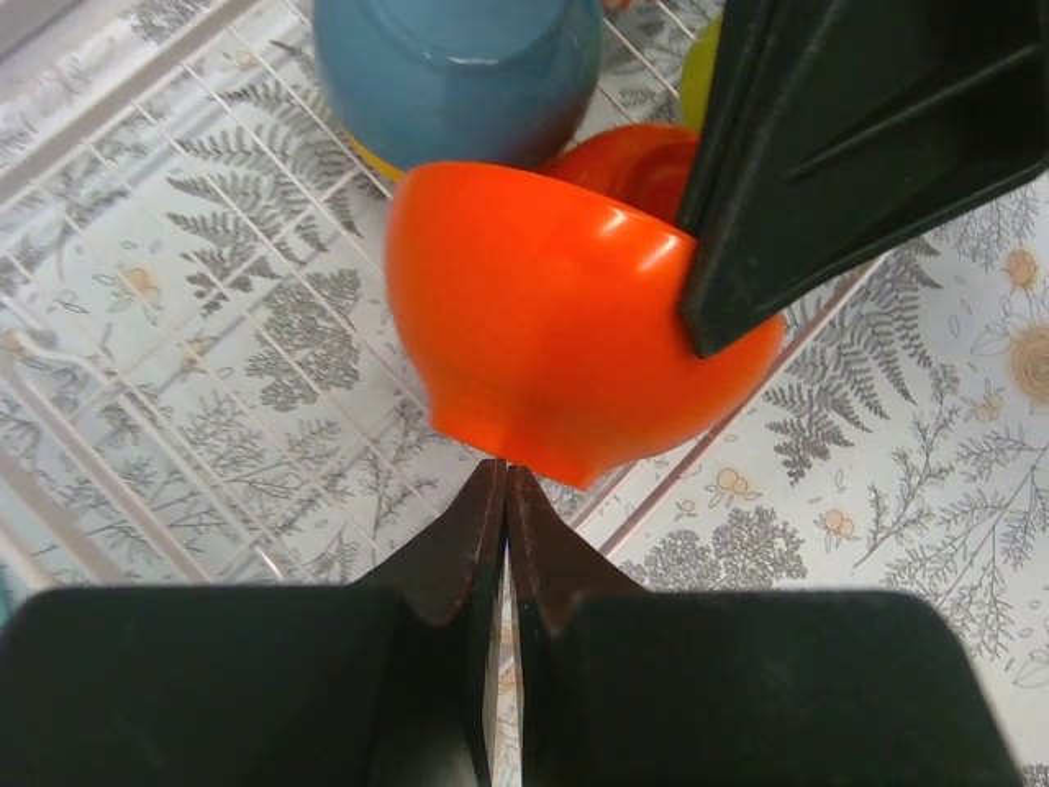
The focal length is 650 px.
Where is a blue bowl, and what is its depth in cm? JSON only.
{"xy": [431, 81], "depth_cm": 22.4}
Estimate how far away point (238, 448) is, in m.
0.296
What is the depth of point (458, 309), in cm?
14.3
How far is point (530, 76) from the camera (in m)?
0.222
